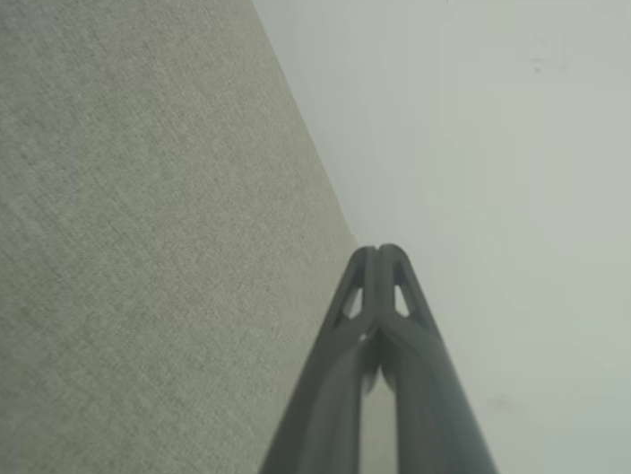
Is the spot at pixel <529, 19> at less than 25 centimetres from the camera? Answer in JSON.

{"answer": false}

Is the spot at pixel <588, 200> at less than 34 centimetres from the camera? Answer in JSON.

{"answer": false}

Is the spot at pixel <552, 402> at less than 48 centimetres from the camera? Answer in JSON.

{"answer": false}

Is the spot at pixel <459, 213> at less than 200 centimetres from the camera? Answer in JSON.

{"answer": true}

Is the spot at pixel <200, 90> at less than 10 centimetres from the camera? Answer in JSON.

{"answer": false}

